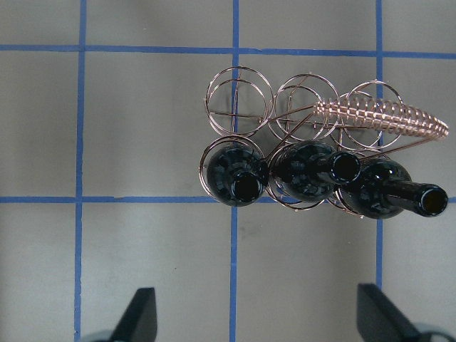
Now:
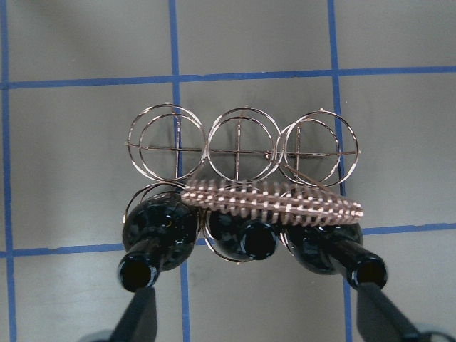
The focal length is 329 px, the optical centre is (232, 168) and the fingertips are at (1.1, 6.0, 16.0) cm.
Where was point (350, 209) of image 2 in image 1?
[438, 125]
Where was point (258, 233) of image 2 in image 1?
[345, 160]
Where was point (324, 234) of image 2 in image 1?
[381, 180]
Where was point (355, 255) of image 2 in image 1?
[417, 187]
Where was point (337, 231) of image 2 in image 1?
[392, 177]
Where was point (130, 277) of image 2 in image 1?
[242, 190]
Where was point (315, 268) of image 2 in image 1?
[368, 211]
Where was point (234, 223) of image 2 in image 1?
[307, 166]
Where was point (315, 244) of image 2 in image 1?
[369, 192]
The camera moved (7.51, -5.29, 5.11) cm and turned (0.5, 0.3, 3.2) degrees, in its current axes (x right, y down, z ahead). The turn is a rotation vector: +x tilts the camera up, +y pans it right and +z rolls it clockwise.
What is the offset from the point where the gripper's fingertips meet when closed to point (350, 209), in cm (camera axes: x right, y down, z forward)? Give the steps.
Match in image 1: (438, 125)
Lens distortion: small
Corrected for the turn = (438, 125) rotated by (-0.5, -0.3, -3.2) degrees = (433, 117)
Shift in y = 117 − 209 = -92 px
Pixels from centre = 117 − 168 = -51 px
Depth = (focal length × move down − pixels from centre × move ahead) / shift = (329 × (-5.29) − (-51) × 5.11) / (-92) = (-1740.41 − (-260.61)) / (-92) = -1479.8 / (-92) = 16.1 cm
Right of the camera = (x − centre x) × depth / focal length = (350 − 232) × 16.1 / 329 = 5.8 cm
Down from the camera = (y − centre y) × depth / focal length = (209 − 168) × 16.1 / 329 = 2.0 cm
From the fingertips = (right, down, depth) − fingertips = (5.8, 2.0, 16.1) − (1.1, 6.0, 16.0) = (4.7, -4.0, 0.1) cm
Would the fingertips close on that exact spot? no
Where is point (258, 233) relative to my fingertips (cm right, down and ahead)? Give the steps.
Match in image 1: (345, 160)
Lens distortion: small
Corrected for the turn = (345, 160) rotated by (-0.5, -0.3, -3.2) degrees = (343, 157)
Shift in x = 343 − 258 = 85 px
Pixels from centre = 343 − 232 = 111 px
Depth = (focal length × move right − pixels from centre × move ahead) / shift = (329 × 7.51 − 111 × 5.11) / 85 = (2470.79 − 567.21) / 85 = 1903.58 / 85 = 22.4 cm
Right of the camera = (x − centre x) × depth / focal length = (258 − 232) × 22.4 / 329 = 1.8 cm
Down from the camera = (y − centre y) × depth / focal length = (233 − 168) × 22.4 / 329 = 4.4 cm
From the fingertips = (right, down, depth) − fingertips = (1.8, 4.4, 22.4) − (1.1, 6.0, 16.0) = (0.7, -1.6, 6.4) cm
Would the fingertips close on that exact spot? no
